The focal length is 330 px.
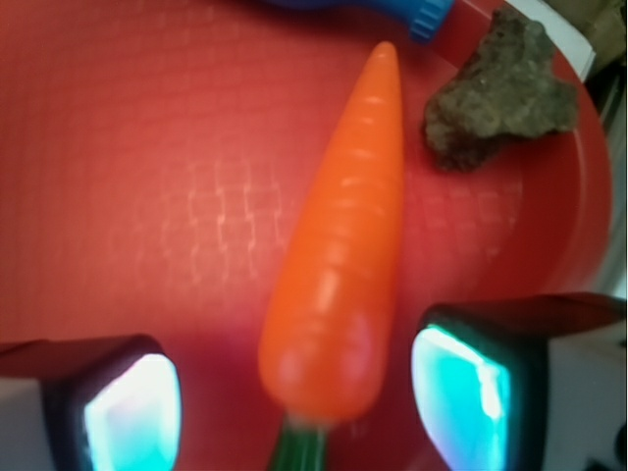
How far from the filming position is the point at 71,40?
102 mm

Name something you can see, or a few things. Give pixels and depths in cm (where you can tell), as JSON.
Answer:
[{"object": "carrot", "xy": [343, 246], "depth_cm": 7.2}, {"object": "blue bottle-shaped toy", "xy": [412, 13]}]

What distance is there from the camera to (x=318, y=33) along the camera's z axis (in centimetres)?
10.1

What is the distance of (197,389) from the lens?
0.290 ft

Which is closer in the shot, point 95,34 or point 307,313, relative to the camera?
point 307,313

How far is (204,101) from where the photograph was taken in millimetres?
98

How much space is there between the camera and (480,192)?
94 mm

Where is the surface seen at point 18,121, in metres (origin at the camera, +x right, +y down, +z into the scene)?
(-0.093, -0.040, 0.098)

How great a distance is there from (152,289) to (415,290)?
0.246 ft

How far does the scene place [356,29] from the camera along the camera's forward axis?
101 millimetres

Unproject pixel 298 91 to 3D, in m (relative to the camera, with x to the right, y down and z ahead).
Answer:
(0.000, -0.046, 0.098)

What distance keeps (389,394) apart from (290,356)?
0.037 m

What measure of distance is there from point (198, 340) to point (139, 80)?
82mm

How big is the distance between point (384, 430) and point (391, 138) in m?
0.077

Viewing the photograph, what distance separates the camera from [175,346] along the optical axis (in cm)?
9.0

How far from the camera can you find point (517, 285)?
84 mm

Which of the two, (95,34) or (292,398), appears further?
(95,34)
